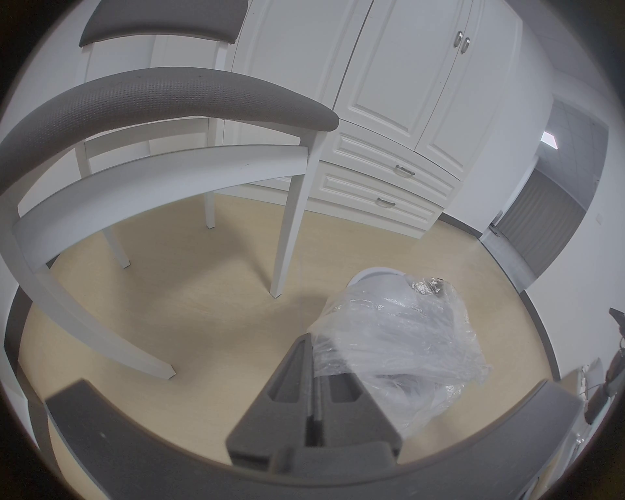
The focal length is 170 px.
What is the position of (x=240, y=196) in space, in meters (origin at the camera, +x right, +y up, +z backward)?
(-0.349, 0.263, -0.761)

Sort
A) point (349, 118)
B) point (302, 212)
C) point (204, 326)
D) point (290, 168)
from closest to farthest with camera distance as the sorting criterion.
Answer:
1. point (290, 168)
2. point (302, 212)
3. point (204, 326)
4. point (349, 118)

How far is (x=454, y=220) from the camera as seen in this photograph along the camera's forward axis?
1524mm

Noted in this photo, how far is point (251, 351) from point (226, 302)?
0.473 feet

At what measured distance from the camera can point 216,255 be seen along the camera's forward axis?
0.50 m

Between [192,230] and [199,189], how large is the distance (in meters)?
0.54

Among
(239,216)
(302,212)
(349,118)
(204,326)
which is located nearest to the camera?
(302,212)

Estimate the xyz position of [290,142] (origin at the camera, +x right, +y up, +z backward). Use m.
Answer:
(-0.087, 0.432, -0.601)

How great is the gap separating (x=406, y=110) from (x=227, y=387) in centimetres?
103.5

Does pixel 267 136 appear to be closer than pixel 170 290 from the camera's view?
No

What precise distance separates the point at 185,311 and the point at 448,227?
2.10m

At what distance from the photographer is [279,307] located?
0.44 m

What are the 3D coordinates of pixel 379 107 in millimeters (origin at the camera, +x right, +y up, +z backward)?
(255, 547, -501)

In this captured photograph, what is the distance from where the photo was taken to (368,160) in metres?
0.65

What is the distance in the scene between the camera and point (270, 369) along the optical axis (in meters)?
0.32

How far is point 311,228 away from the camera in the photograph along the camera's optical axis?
74.3cm

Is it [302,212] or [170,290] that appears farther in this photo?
[170,290]

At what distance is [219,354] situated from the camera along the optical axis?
31.1 cm

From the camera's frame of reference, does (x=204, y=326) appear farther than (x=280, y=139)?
No

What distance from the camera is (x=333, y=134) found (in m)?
0.58

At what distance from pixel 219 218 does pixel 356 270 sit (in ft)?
1.90

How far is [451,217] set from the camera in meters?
1.50

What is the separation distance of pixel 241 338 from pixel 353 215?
75.2cm
